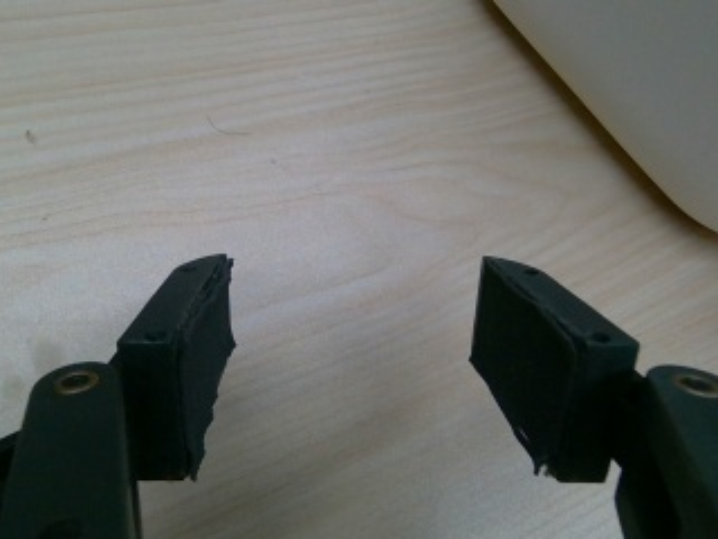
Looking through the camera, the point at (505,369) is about 8.6 centimetres away.
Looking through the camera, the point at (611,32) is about 16.0 centimetres away.
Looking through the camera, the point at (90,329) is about 11.1 centimetres away.
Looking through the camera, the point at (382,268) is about 13.6 centimetres away.
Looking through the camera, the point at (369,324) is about 12.8 centimetres away.
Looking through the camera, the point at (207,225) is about 13.1 centimetres away.
